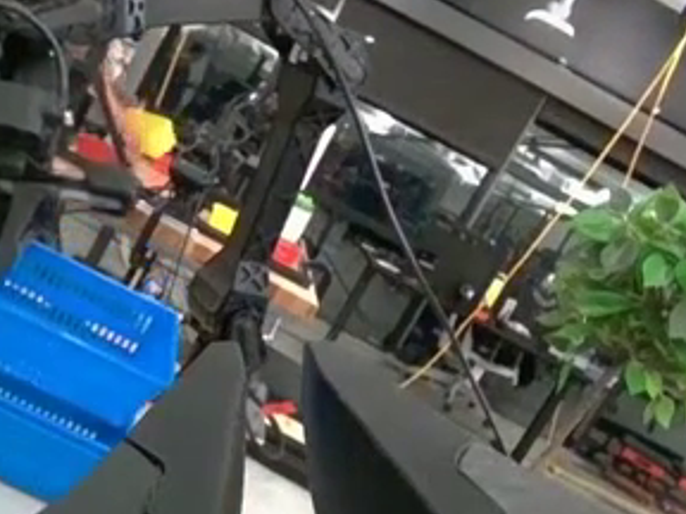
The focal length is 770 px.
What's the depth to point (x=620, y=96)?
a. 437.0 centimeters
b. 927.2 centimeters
a
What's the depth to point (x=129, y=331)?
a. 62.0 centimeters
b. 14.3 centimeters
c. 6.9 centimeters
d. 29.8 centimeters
a
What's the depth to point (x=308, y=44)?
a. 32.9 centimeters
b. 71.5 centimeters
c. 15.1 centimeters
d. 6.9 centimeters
b
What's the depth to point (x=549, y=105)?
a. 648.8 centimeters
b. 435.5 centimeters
b
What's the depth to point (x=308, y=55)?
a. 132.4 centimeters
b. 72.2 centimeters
b
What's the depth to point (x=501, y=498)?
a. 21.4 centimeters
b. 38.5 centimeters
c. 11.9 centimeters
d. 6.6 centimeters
d
